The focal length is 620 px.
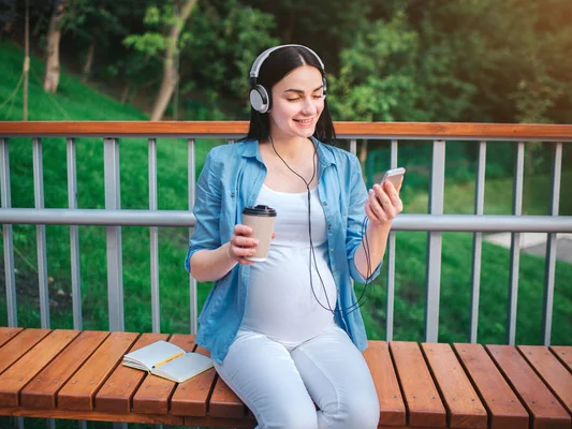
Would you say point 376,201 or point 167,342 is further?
point 167,342

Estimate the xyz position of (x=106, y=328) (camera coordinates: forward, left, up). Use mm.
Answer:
(5064, 1475, -940)

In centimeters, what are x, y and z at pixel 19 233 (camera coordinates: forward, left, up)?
(605, 262, -18)

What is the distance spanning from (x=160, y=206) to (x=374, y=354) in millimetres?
5893

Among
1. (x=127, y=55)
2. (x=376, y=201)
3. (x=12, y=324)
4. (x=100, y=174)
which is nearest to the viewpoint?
(x=376, y=201)

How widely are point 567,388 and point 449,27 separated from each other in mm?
14859

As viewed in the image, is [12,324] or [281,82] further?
[12,324]

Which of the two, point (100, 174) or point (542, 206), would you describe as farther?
point (542, 206)

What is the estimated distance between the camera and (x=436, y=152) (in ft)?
8.02

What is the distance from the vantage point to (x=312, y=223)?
189cm

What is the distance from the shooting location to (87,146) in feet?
26.4

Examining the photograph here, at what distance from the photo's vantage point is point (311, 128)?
189cm

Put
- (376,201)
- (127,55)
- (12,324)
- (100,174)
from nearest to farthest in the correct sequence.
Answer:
(376,201)
(12,324)
(100,174)
(127,55)

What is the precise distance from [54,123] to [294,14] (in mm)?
13244

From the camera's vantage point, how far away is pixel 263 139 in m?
2.03

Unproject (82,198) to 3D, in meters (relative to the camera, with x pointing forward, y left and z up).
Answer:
(6.89, 2.28, 0.17)

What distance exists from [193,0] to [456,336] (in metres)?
7.69

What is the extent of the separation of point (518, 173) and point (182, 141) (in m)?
8.91

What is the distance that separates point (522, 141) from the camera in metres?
2.43

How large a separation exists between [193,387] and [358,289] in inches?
209

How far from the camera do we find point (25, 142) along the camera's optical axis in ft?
24.2

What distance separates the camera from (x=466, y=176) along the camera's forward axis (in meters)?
14.4

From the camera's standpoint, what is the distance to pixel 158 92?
13170mm
